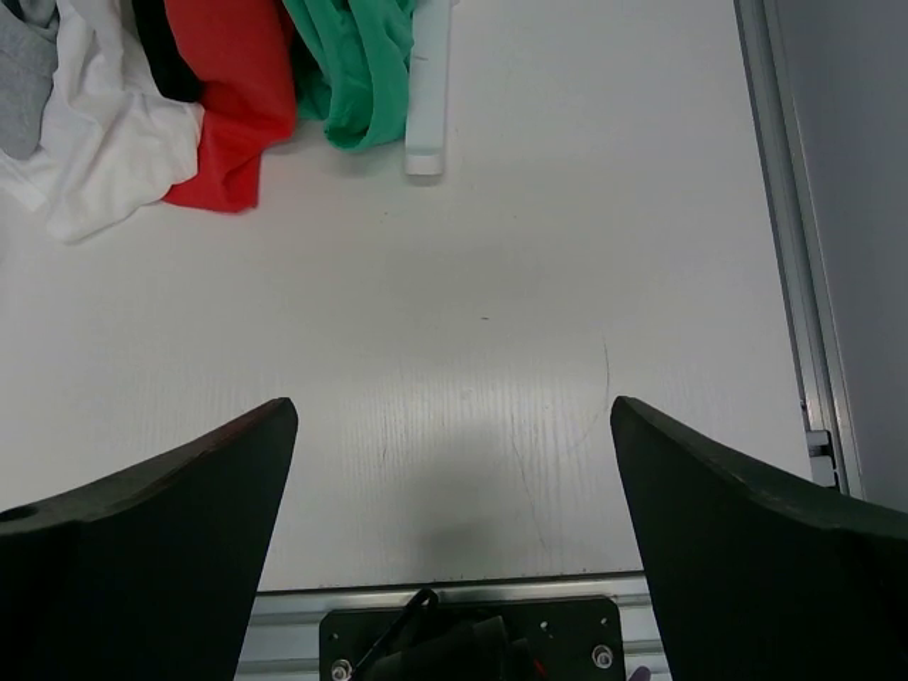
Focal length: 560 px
### How much more forward travel do the fingers need to be level with the grey garment located at (26,81), in cm? Round it.
31 centimetres

### how much left or right till im lined up with the grey garment located at (26,81)
Report lengths in cm. Round it.
left by 30 centimetres

